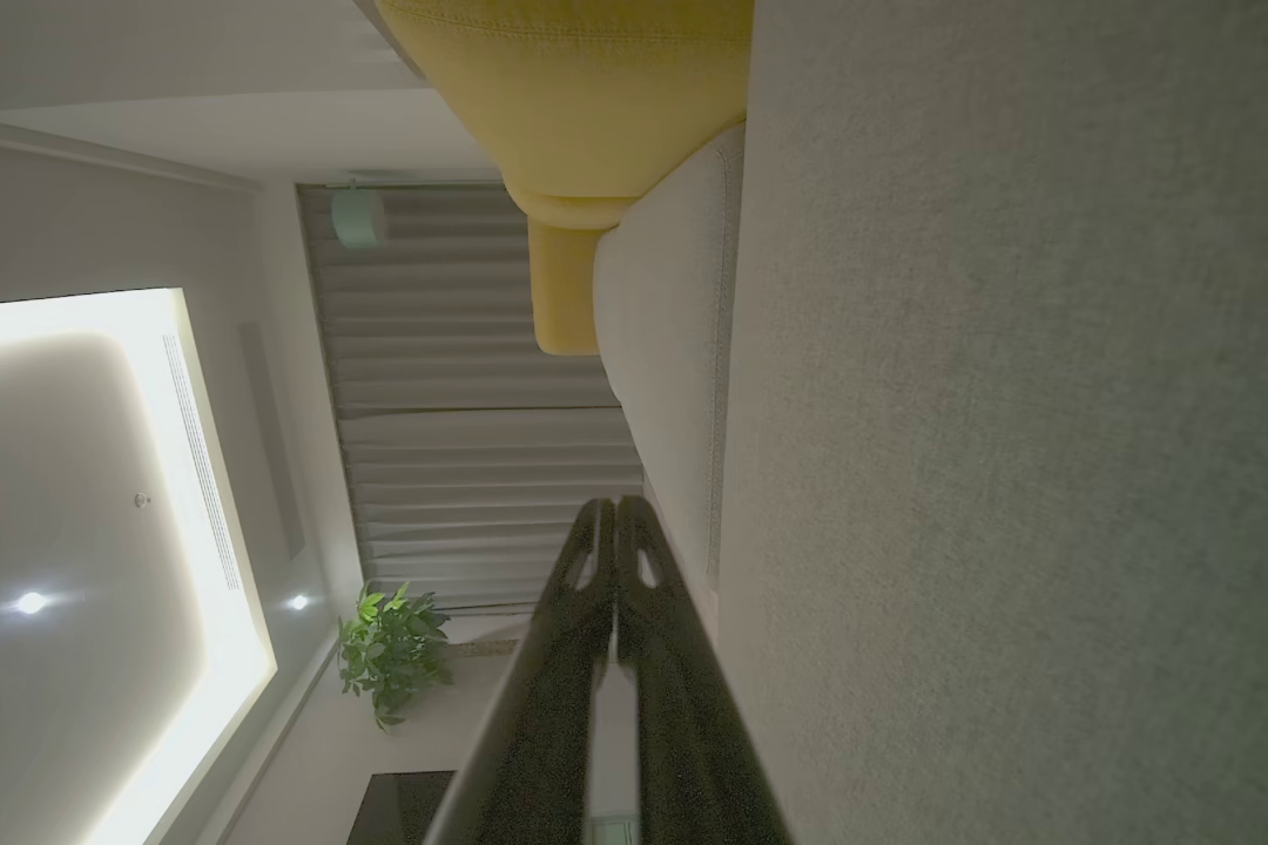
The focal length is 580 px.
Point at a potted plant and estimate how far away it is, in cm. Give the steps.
Position in the image: (393, 650)
Endpoints: (391, 595), (394, 725)
Size in pixels = sqrt((394 - 391)^2 + (725 - 595)^2) = 130 px
Physical size ≈ 77.7 cm
Distance from the camera = focal length * physical size / size in pixels = 580 * 77.7 / 130 = 346.7 cm
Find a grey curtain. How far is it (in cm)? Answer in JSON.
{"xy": [469, 386], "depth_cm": 390.8}
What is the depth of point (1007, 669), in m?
0.15
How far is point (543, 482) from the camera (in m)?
4.16
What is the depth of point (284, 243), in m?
3.53
